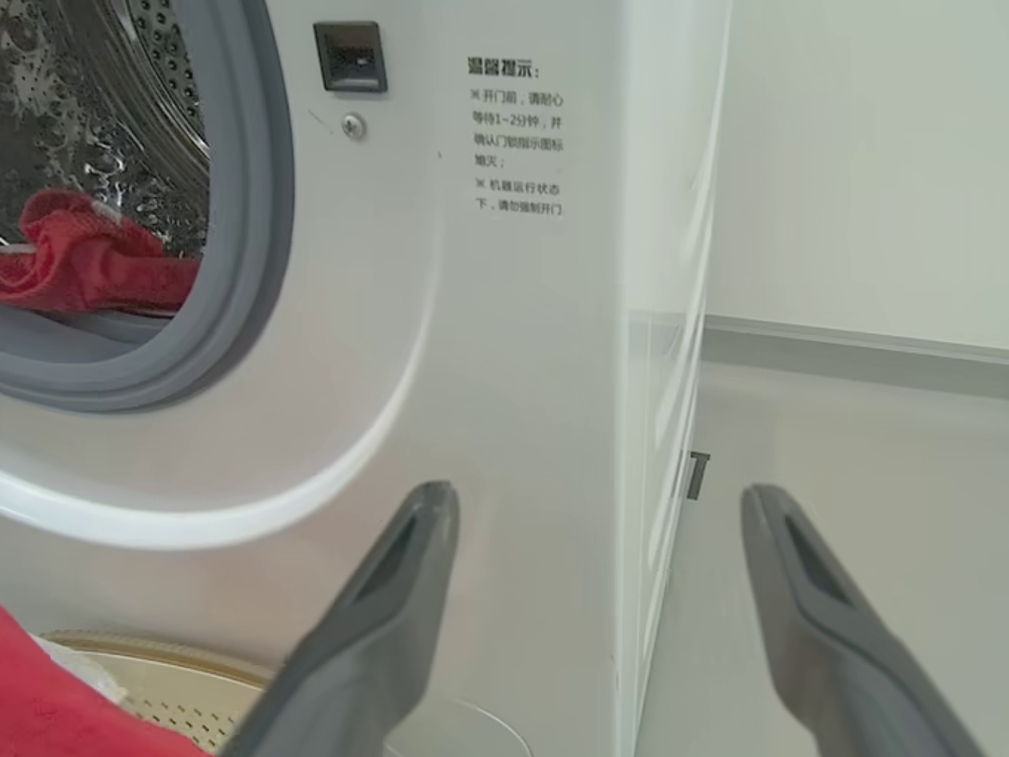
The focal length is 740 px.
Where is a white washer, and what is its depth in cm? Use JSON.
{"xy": [436, 329], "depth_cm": 25.9}
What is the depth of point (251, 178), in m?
0.256
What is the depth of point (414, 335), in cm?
27.5
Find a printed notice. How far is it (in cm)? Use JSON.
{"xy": [516, 107], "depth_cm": 20.8}
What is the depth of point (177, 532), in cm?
38.0
